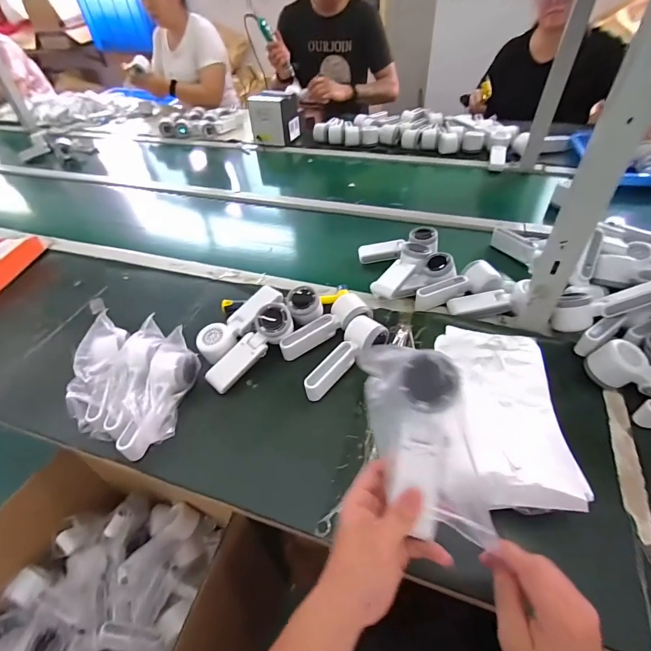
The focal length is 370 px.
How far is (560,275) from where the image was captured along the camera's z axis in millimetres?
542

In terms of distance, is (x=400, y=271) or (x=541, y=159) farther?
(x=541, y=159)

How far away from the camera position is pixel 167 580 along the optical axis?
707 millimetres

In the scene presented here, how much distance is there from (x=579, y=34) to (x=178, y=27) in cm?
154.8

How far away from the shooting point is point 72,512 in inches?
28.01

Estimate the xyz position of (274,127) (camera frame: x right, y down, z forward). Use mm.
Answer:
(-175, -673, 1258)

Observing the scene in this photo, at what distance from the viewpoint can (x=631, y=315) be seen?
0.612m

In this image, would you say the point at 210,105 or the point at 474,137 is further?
the point at 210,105

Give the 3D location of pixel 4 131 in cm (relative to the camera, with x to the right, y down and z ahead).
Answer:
(-157.3, -94.8, 180.7)

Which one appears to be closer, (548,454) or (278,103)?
(548,454)

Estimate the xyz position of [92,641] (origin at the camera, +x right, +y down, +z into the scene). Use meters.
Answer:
(-0.412, 0.558, 0.646)

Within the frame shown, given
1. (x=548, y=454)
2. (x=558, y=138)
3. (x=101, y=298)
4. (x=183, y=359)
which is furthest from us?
(x=558, y=138)

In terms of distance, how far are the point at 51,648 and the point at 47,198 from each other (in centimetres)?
223.6

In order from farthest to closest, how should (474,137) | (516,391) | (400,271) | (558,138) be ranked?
(474,137) > (558,138) > (400,271) > (516,391)

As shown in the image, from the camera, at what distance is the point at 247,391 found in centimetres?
60.2

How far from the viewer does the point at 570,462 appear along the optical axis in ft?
1.459

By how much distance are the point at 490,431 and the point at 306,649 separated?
0.294 meters

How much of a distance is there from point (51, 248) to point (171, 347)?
2.030 ft

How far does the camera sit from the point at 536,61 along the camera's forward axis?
52.36 inches

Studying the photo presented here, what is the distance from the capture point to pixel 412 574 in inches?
15.51

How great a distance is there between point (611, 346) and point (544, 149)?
0.728 m

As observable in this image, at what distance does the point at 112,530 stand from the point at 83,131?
1597 mm

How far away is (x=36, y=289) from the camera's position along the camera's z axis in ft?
2.833
